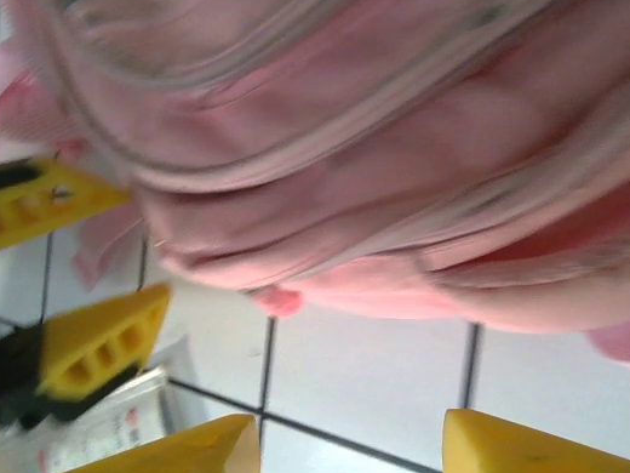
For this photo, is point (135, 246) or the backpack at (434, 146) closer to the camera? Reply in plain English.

The backpack at (434, 146), it seems.

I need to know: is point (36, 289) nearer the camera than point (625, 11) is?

Nope

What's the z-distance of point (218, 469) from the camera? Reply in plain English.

Around 6.8 centimetres.

